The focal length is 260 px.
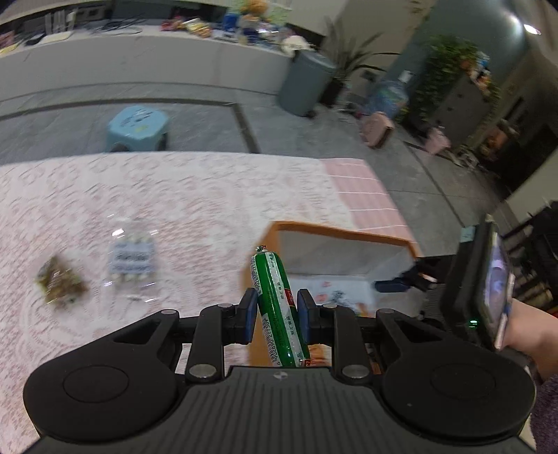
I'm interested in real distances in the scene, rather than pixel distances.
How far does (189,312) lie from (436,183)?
2.16 meters

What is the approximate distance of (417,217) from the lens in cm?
139.5

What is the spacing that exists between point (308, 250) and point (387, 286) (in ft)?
0.40

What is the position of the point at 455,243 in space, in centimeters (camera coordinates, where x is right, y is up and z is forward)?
(118.0, -6.4, 145.9)

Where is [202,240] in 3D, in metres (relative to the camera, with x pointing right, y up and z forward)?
(-0.102, -0.008, 0.330)

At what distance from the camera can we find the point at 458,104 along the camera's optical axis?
75.22 inches

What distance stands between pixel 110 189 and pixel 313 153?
1.14m

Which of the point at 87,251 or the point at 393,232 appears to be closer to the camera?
the point at 87,251

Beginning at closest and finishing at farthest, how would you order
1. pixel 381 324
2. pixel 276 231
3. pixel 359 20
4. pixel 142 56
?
pixel 381 324
pixel 276 231
pixel 142 56
pixel 359 20

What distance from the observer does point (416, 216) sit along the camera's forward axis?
4.581 feet

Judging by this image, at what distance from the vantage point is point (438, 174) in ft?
6.47

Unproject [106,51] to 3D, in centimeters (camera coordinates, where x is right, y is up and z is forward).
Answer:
(-91.0, 94.9, 87.1)

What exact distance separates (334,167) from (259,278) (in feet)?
1.47

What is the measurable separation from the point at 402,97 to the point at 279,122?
49.84 inches

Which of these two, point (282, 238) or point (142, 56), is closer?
point (282, 238)

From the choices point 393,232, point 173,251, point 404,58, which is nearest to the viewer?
point 173,251

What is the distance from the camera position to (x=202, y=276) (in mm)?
303

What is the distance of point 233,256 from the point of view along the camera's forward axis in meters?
0.34

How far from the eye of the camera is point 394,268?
14.27 inches

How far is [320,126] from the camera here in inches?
59.64

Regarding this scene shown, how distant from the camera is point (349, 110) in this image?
72.97 inches

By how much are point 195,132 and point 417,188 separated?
145.0cm

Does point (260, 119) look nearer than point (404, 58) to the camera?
Yes
